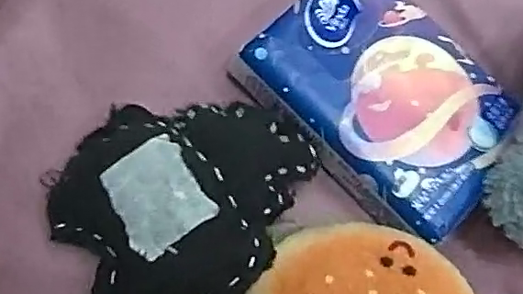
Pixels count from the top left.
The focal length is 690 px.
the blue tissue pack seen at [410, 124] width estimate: 0.067 metres.
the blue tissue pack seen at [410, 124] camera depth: 0.170 metres.
